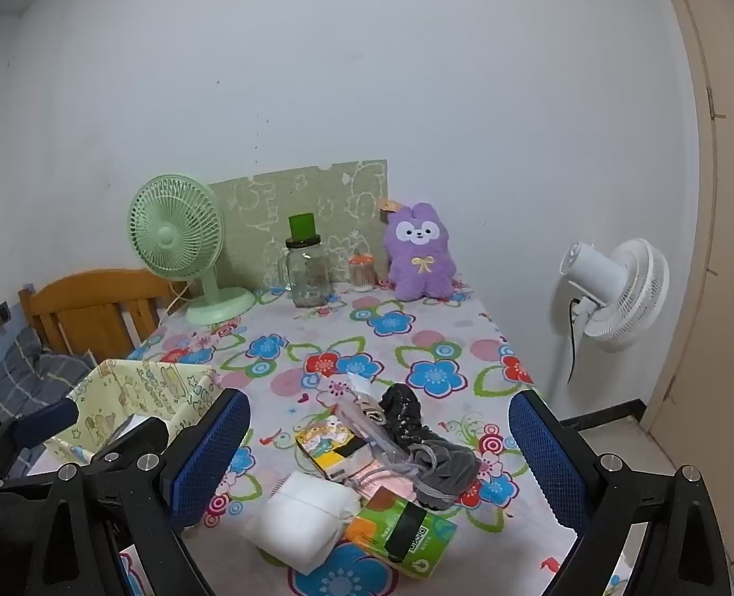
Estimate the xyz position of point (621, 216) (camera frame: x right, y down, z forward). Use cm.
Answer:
(73.9, -24.0, 72.1)

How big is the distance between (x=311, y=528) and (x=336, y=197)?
670 millimetres

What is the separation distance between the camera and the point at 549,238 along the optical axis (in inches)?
29.81

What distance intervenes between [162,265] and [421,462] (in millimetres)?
585

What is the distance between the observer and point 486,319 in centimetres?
55.5

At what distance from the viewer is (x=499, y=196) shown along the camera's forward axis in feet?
2.369

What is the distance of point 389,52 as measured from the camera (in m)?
0.595

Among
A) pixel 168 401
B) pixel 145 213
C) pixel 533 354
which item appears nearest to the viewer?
pixel 168 401

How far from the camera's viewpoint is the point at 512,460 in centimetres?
27.7

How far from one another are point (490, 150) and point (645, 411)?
1.249m

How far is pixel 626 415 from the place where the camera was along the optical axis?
3.387 ft

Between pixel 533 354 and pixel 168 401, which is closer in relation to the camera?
pixel 168 401

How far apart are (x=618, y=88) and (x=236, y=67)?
3.375ft

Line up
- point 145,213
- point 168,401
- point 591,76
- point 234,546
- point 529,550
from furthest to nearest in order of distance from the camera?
1. point 591,76
2. point 145,213
3. point 168,401
4. point 234,546
5. point 529,550

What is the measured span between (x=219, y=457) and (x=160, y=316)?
3.157 ft

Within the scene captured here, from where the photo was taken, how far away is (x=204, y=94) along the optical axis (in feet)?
2.042

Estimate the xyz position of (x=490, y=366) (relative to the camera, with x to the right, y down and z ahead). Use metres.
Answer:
(0.173, 0.096, 0.430)

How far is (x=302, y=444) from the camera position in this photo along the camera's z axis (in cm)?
30.6

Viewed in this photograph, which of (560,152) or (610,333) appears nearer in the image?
(610,333)

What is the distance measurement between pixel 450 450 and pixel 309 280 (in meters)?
0.480

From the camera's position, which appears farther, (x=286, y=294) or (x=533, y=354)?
(x=533, y=354)

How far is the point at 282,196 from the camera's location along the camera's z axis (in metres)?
0.734

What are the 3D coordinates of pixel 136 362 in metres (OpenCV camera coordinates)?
(-0.288, 0.079, 0.329)
